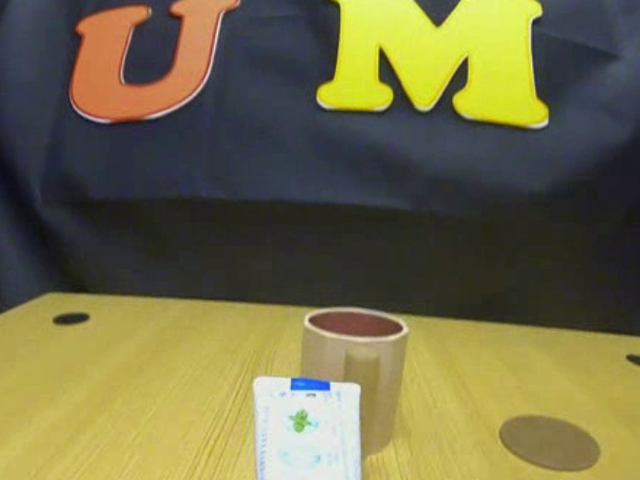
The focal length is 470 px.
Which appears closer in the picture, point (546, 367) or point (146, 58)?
point (546, 367)

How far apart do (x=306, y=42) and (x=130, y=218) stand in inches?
15.48

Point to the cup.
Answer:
(355, 373)

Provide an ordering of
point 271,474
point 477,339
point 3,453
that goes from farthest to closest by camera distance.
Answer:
point 477,339
point 3,453
point 271,474

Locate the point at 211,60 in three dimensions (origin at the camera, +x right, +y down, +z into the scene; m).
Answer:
(-0.155, -0.317, 0.644)

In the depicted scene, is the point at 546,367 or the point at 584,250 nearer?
the point at 546,367

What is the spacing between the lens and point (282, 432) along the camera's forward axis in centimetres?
13.9

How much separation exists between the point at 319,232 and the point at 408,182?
14.7cm

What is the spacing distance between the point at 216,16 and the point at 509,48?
430 mm

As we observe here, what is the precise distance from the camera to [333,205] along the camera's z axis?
652 mm

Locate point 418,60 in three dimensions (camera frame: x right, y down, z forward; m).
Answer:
(0.136, -0.304, 0.622)

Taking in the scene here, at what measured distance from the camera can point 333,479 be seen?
4.96 inches

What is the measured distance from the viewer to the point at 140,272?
68.0 centimetres

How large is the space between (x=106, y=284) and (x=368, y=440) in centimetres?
55.8

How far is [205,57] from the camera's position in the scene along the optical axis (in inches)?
25.34

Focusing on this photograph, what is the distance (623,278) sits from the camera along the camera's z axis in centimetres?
63.4

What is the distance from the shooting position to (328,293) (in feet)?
2.20

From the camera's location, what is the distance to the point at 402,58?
2.046 feet
